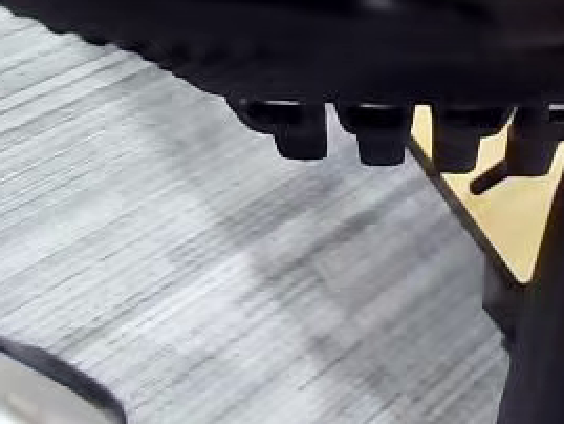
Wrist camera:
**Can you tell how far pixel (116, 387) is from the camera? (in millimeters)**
604

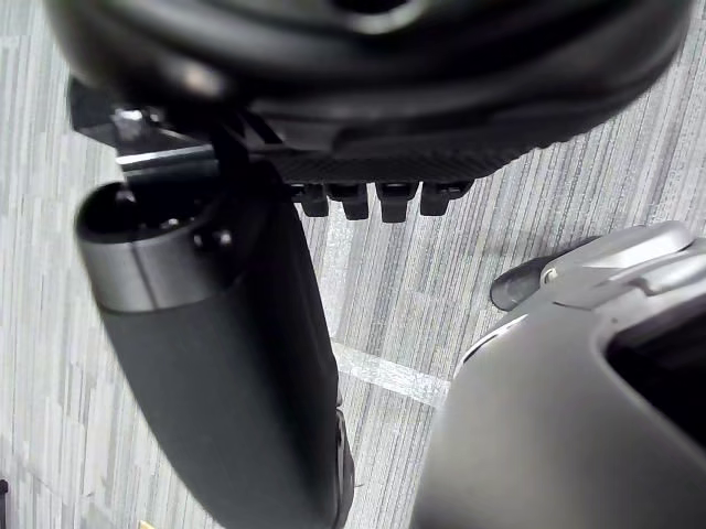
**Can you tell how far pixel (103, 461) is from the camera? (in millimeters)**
1073

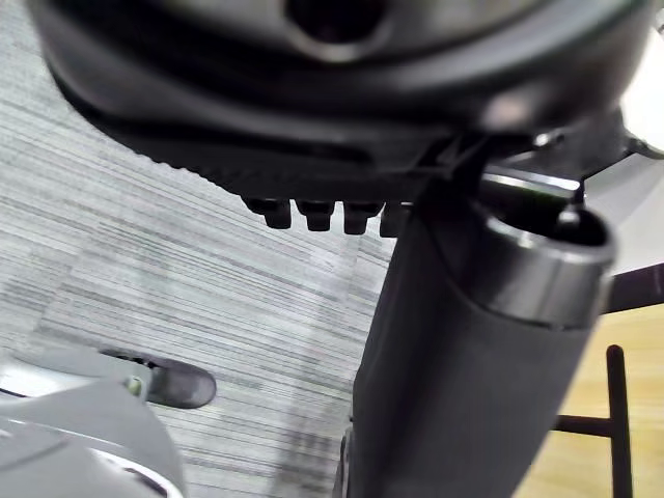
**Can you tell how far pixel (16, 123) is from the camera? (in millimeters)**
566

